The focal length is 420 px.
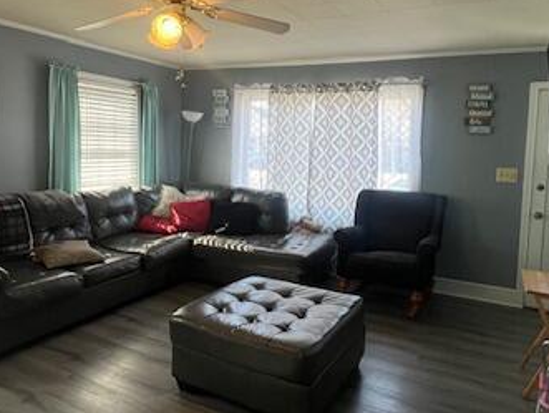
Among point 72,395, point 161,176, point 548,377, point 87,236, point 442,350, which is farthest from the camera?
point 161,176

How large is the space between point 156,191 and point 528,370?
3849 mm

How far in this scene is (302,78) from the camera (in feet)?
15.3

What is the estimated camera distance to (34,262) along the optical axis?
10.6ft

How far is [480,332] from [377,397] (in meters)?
1.35

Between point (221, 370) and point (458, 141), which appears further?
point (458, 141)

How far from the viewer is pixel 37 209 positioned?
354 centimetres

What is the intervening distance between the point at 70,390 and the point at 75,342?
60 centimetres

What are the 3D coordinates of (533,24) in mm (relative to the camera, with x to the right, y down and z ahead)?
(1935, -1372, 2973)

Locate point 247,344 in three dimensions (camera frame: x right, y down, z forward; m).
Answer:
(-0.13, 0.68, 2.18)

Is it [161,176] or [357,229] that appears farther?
[161,176]

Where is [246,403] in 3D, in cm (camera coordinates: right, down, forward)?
(-14, 100, 224)

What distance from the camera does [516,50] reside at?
12.0ft

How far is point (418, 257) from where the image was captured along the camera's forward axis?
3.54 metres

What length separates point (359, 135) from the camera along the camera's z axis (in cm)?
440

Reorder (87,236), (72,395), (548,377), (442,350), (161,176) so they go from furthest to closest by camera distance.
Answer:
1. (161,176)
2. (87,236)
3. (442,350)
4. (72,395)
5. (548,377)

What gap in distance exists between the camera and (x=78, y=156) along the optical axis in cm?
424

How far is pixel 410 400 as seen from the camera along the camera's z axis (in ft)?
8.01

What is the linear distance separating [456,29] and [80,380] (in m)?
3.60

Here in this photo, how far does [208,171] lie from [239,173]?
533 mm

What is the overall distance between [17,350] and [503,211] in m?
4.08

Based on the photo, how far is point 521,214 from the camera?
3836 mm
